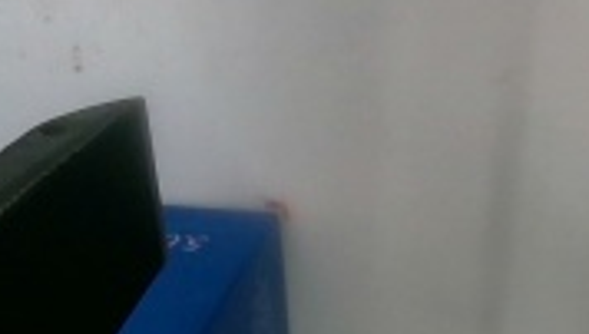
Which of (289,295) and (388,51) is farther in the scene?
(289,295)

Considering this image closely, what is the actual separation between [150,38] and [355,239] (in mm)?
110

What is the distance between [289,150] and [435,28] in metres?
0.075

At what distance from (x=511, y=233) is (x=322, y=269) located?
79mm

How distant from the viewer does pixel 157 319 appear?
235 millimetres

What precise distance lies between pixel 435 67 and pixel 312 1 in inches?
1.97

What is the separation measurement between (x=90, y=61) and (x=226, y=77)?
0.053 metres

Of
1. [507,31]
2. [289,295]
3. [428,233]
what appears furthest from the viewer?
[289,295]

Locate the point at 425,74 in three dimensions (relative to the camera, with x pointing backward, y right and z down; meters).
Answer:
(-0.258, 0.048, -0.034)

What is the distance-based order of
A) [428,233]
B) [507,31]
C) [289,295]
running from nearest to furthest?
1. [507,31]
2. [428,233]
3. [289,295]

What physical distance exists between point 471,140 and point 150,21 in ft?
0.417

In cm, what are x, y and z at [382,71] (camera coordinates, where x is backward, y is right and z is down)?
(-26.1, 3.2, -3.5)

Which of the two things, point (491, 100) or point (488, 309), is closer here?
point (491, 100)

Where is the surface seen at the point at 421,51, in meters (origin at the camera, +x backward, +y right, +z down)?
(-0.254, 0.046, -0.042)

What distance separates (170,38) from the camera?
0.278 meters

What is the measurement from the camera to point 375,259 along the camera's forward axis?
0.964 ft

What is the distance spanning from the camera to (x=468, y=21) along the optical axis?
9.67 inches

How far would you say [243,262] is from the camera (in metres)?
0.263

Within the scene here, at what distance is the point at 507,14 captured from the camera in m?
0.241

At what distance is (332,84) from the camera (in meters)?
0.269

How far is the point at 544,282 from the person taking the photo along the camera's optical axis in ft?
0.914

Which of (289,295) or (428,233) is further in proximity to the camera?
(289,295)

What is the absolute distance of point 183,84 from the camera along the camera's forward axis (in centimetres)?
28.4
